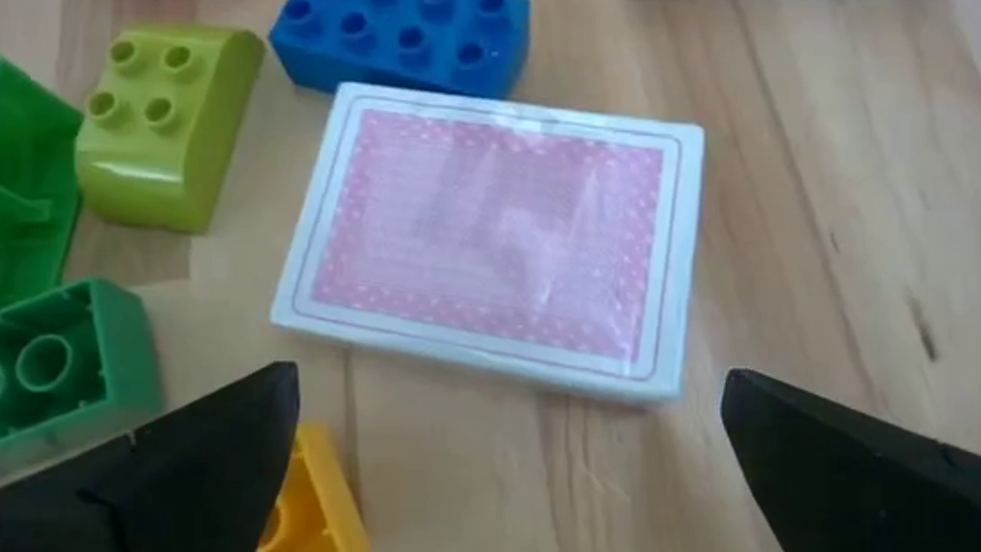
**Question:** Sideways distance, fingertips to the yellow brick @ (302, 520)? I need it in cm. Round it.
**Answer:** left 4

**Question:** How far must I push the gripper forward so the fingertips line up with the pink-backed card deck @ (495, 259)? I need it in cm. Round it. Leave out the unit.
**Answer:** 3

